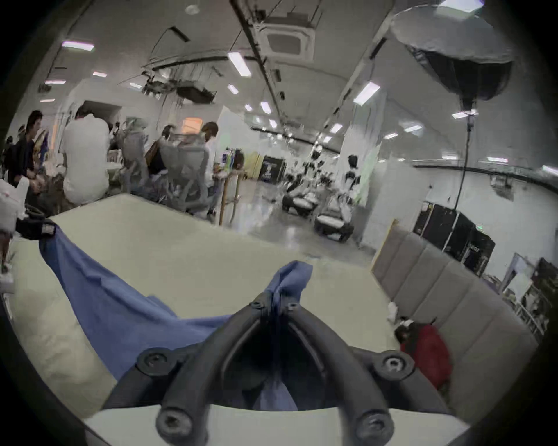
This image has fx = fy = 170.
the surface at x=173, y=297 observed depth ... 16.1 in.
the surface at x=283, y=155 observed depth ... 273.4 in.
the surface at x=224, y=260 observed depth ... 26.8 in.
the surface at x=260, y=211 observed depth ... 129.0 in.
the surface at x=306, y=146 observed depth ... 264.4 in.
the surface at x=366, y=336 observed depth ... 17.5 in.
